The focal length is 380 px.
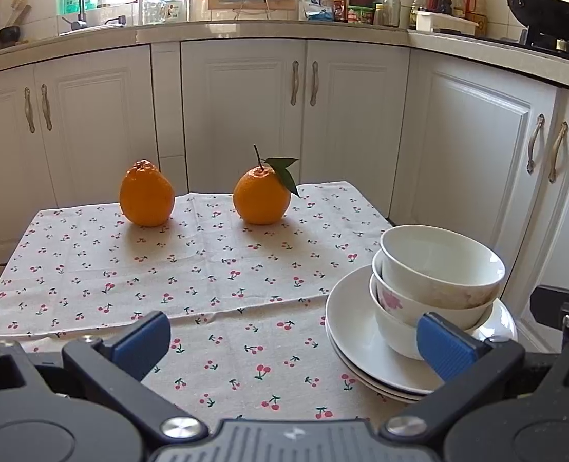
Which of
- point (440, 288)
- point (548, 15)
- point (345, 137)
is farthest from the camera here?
point (345, 137)

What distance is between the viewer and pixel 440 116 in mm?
1078

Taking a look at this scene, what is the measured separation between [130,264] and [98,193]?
2.645 feet

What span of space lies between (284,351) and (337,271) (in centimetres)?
14.6

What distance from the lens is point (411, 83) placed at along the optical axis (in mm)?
1191

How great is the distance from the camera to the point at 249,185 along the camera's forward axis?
0.519m

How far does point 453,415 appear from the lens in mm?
61

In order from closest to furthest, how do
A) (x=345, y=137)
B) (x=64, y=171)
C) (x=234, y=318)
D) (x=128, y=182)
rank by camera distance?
(x=234, y=318) → (x=128, y=182) → (x=64, y=171) → (x=345, y=137)

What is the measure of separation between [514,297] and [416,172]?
572 millimetres

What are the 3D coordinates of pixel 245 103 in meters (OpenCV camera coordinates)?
(-0.120, -0.388, 1.124)

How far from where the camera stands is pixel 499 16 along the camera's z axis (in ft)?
3.968

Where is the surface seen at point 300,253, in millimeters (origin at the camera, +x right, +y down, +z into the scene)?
(21, 29, 492)

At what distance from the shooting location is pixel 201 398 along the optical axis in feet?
0.971

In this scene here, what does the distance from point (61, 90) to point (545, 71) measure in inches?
49.30

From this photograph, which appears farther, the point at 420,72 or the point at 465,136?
the point at 420,72

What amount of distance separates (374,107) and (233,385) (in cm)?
113.3

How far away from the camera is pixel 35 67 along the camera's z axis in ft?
2.868

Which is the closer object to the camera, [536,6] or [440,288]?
[440,288]

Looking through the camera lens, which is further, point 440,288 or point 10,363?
point 440,288

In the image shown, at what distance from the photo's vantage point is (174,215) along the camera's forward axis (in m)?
0.561

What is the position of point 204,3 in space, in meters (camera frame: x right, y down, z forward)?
(-0.323, -0.892, 1.296)

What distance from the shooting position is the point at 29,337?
327 millimetres

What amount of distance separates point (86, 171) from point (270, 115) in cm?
61.4
